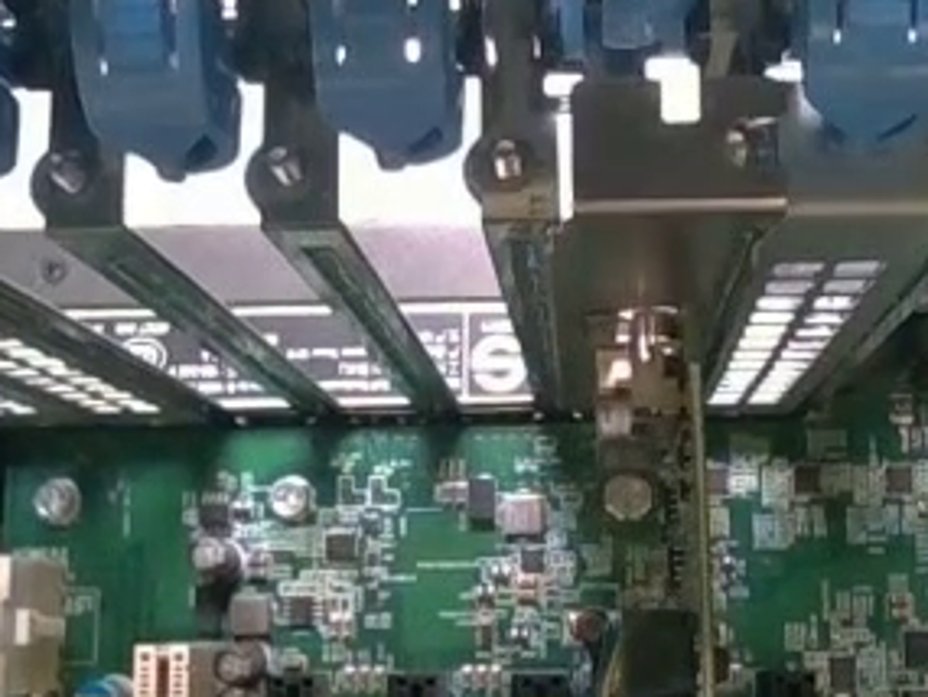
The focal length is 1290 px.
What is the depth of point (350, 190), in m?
0.119
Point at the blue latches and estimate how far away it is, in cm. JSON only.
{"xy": [154, 56], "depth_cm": 10.5}
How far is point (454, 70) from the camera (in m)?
0.111
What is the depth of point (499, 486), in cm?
22.2
